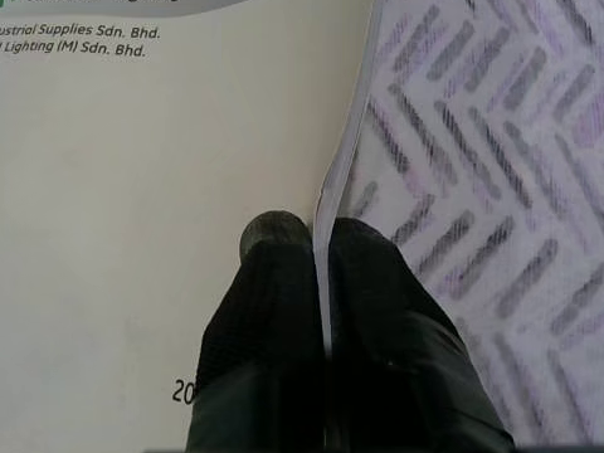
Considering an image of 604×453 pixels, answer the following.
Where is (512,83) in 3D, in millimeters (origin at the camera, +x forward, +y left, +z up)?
(168, -69, 47)

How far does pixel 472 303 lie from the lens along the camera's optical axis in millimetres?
151

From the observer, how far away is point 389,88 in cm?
16.0

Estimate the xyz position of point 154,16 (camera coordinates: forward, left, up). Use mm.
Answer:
(135, 40, 57)

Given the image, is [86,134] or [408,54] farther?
[408,54]

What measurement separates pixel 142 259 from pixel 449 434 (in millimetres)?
77

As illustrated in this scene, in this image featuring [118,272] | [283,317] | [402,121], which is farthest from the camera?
[402,121]

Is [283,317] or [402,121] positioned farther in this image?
[402,121]

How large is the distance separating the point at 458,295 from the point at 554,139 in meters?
0.06

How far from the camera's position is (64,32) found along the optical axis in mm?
136

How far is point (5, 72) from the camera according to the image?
134mm

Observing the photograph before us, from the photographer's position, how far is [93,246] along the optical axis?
0.385 feet

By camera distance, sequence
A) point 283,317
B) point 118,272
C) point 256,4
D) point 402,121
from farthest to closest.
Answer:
point 402,121
point 256,4
point 118,272
point 283,317

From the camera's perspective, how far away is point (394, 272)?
7.4 centimetres

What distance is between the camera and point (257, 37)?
0.14 metres

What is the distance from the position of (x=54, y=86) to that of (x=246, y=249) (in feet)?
0.27

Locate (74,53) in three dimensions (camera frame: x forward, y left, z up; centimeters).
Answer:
(13.4, 6.2, 4.7)

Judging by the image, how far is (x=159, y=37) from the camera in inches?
5.26

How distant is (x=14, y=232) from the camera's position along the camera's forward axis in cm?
12.0

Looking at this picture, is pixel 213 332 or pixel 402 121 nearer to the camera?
pixel 213 332

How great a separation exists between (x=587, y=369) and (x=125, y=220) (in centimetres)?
13.2

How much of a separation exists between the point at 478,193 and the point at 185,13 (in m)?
0.10

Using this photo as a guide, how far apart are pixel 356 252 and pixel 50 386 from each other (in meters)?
0.07
